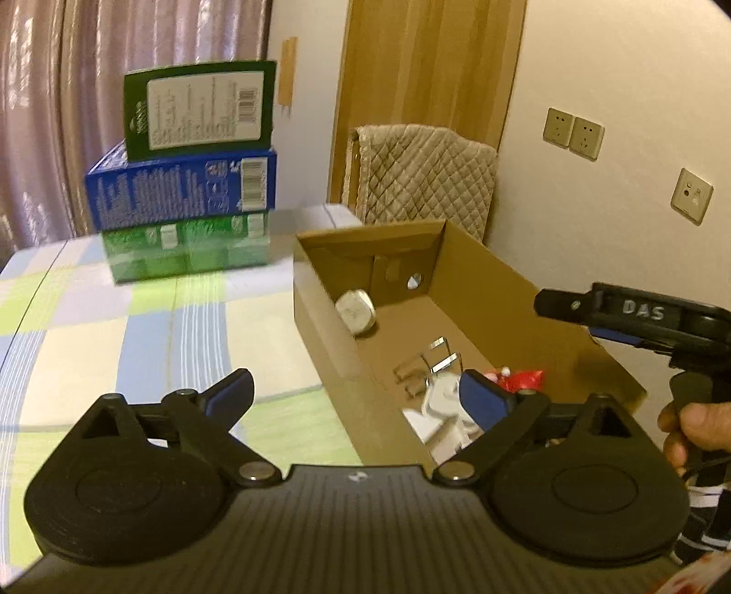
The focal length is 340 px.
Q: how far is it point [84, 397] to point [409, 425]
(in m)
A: Around 0.359 metres.
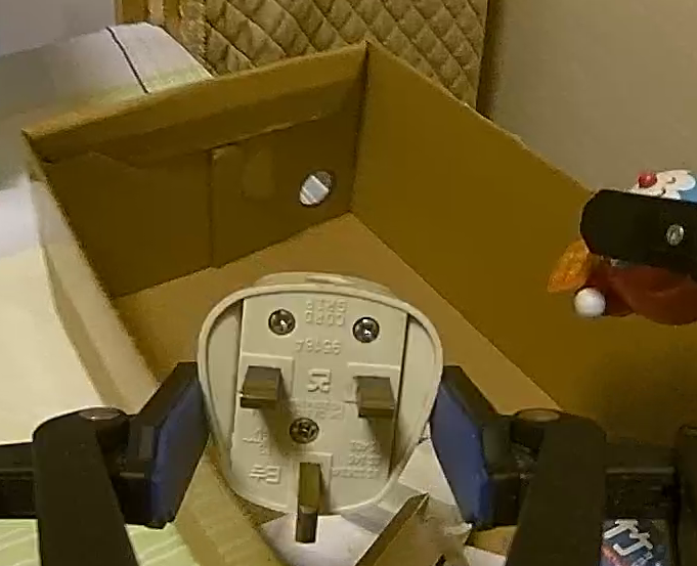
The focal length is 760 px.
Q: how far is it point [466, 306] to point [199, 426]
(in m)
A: Around 0.340 metres.
